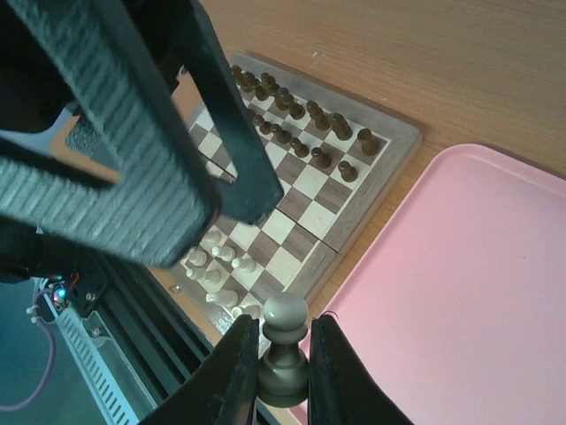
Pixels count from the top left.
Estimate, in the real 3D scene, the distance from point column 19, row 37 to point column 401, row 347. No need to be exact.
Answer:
33 centimetres
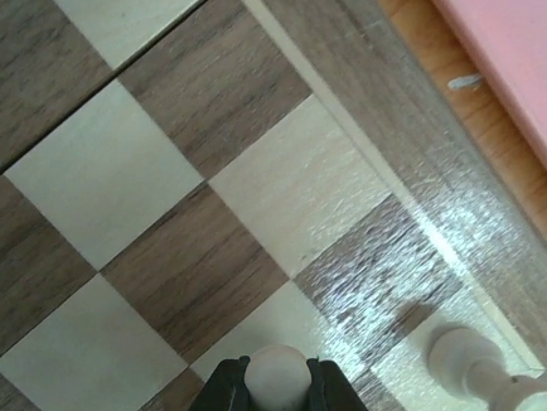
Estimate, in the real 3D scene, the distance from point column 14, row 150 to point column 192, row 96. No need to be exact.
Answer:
4 centimetres
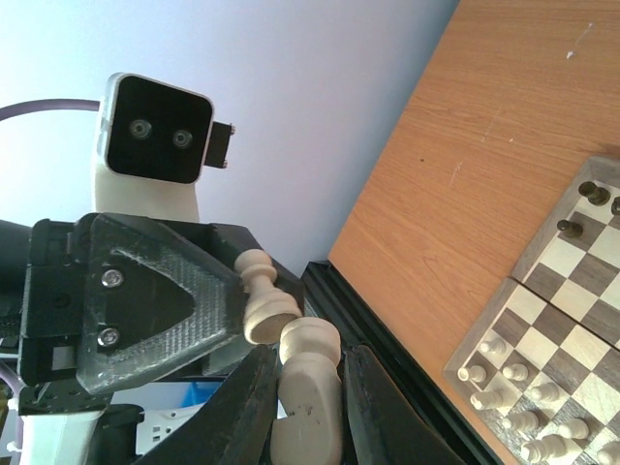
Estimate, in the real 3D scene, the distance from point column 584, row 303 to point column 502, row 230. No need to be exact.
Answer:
13 centimetres
